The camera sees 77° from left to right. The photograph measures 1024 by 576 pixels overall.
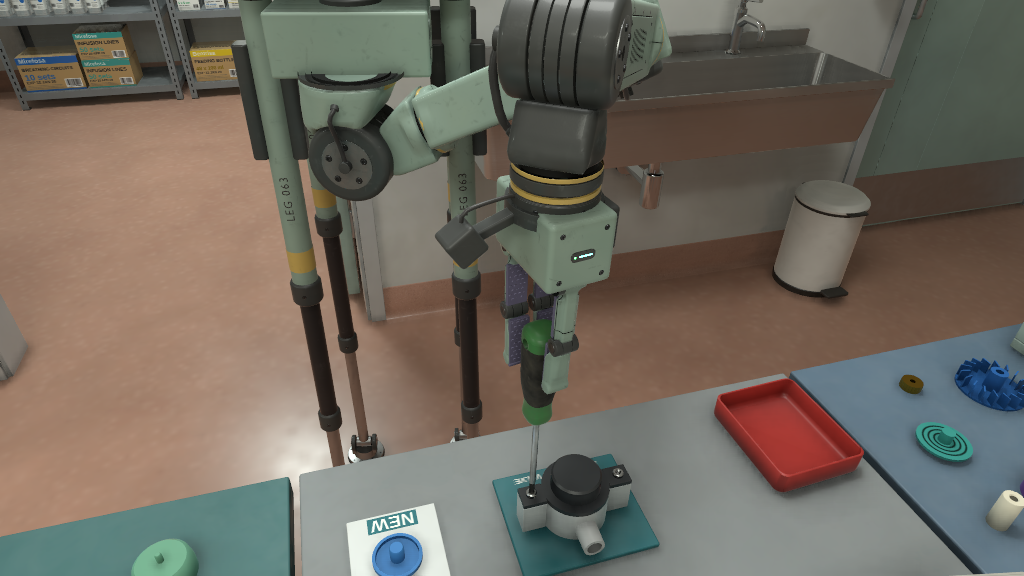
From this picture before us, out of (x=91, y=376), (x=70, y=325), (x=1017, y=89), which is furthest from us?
(x=1017, y=89)

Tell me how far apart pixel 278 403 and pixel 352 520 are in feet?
4.447

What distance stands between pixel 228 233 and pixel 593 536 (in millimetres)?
2509

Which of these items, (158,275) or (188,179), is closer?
(158,275)

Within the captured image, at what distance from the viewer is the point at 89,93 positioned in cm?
393.9

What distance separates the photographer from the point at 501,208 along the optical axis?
1.537 ft

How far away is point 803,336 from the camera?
2.204m

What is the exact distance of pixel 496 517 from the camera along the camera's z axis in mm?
660

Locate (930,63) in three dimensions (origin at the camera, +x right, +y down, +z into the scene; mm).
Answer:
(1598, -857, 2449)

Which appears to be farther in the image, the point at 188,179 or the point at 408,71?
the point at 188,179

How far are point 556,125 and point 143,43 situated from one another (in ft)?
15.876

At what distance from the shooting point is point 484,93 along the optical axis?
75.2cm

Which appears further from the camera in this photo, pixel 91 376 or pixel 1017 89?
pixel 1017 89

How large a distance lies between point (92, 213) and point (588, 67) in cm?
313.3

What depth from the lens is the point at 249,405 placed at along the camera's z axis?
188.9 centimetres

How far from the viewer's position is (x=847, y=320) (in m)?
2.284

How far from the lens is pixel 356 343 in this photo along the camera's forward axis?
1.506m

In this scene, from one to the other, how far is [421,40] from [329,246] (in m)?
0.645

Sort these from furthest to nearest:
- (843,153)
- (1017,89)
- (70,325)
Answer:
(1017,89) > (843,153) > (70,325)

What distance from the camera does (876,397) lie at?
32.10 inches

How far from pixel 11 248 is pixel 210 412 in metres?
1.449

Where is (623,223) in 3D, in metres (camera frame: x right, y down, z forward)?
(0.403, -0.233, 2.316)

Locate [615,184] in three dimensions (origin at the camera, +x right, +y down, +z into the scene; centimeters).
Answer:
(35.7, -35.7, 221.3)
